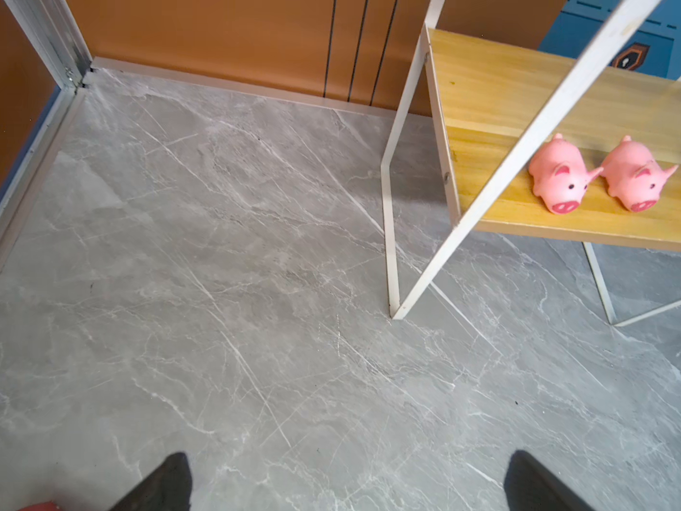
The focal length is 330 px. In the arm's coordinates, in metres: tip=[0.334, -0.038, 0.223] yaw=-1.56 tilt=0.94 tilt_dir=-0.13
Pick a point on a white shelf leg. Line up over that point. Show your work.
White shelf leg: at (583, 79)
Going straight down, the gripper lands at: (302, 465)
Gap right in the image ≈ 0.088 m
Gap up in the image ≈ 0.127 m
Image right, in the arm's axes = (cos(yaw), sin(yaw)) = (cos(-1.56), sin(-1.56)) = (0.011, -1.000)
Image up, in the arm's axes = (-sin(yaw), cos(yaw)) = (1.000, 0.011)
Move = gap right · image right + gap up · image up = 0.088 · (0.011, -1.000) + 0.127 · (1.000, 0.011) = (0.128, -0.087) m
Goal = tip + move = (0.334, -0.038) + (0.128, -0.087) = (0.462, -0.125) m
Length of the move = √(0.128² + (-0.087)²) = 0.155 m
Lined up to begin with (within 0.02 m)? 0.155 ≥ 0.02, so no
